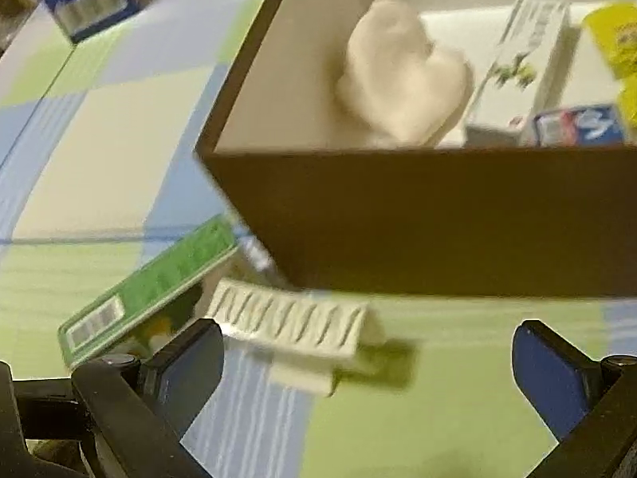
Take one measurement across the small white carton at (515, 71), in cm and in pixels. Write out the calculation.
Real span ≈ 4.0 cm
Edge pixels: (492, 61), (550, 87)
Span in the image = √((550 - 492)² + (87 - 61)²) = 64 px
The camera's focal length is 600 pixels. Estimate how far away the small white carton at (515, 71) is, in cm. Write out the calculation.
Distance = focal length × real span / span in the image = 600 × 4.0 / 64 = 37.5 cm
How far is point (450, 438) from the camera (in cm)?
25.6
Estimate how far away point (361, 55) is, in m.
0.360
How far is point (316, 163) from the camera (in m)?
0.230
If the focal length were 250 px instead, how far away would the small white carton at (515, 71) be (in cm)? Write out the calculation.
Distance = focal length × real span / span in the image = 250 × 4.0 / 64 = 15.6 cm
